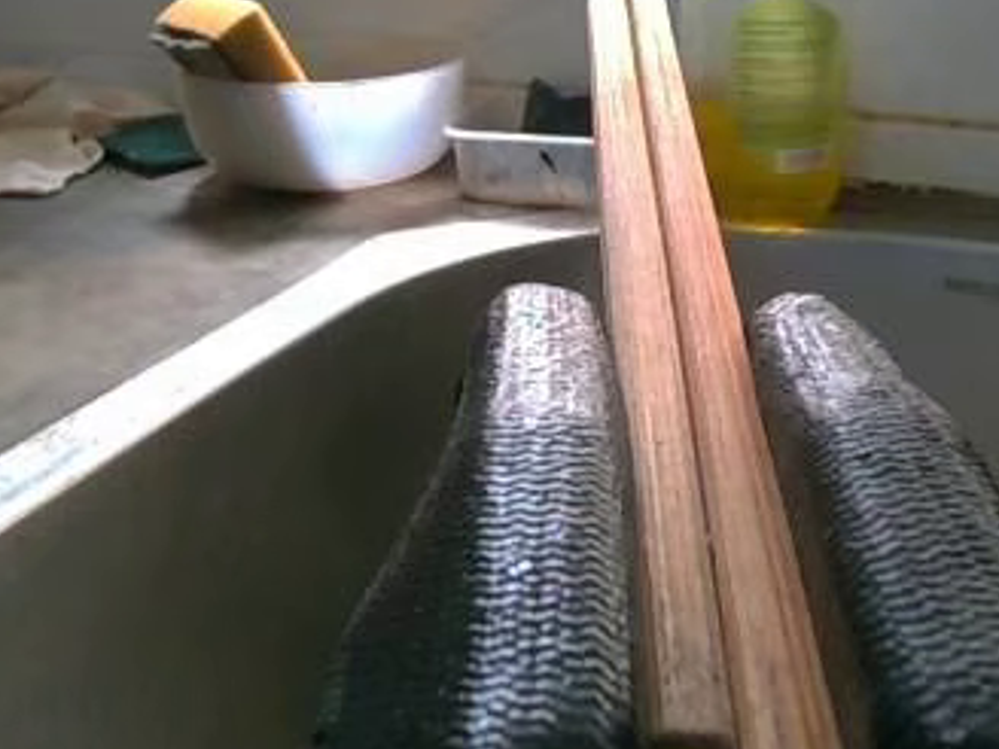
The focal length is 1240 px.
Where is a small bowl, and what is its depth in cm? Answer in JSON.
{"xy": [367, 123], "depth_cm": 54.4}
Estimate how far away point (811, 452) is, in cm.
7.8
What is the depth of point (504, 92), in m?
0.614
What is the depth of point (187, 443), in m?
0.369
